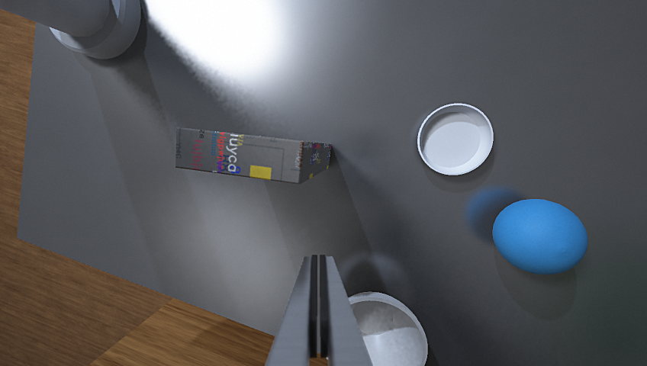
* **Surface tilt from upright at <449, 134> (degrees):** 90
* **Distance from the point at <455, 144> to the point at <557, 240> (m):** 0.098
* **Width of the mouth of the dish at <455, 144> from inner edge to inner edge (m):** 0.055
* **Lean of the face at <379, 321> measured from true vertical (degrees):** 90
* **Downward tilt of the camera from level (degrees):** 78
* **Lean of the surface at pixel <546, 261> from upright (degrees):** 65
